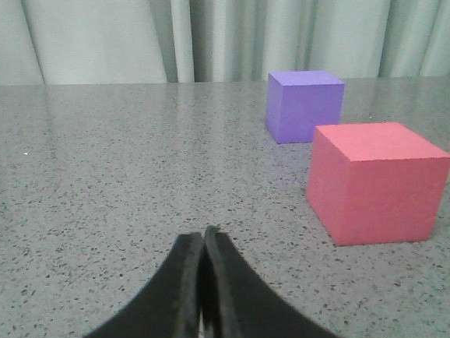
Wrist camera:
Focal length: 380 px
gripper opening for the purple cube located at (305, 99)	3.0 in
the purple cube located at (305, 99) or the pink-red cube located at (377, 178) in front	The pink-red cube
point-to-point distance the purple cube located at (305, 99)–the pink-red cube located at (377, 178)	6.5 in
